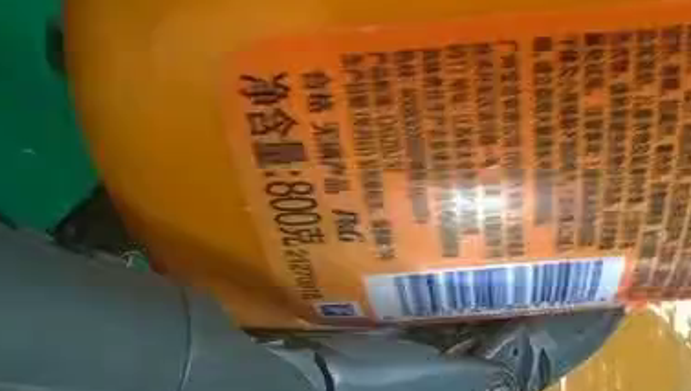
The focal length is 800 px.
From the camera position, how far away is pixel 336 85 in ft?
0.281

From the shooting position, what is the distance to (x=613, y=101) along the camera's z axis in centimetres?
8.3

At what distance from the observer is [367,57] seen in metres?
0.083

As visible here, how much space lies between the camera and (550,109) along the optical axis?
0.278 ft

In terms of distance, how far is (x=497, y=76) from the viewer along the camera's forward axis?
0.271 ft

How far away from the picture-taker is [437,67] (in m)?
0.083
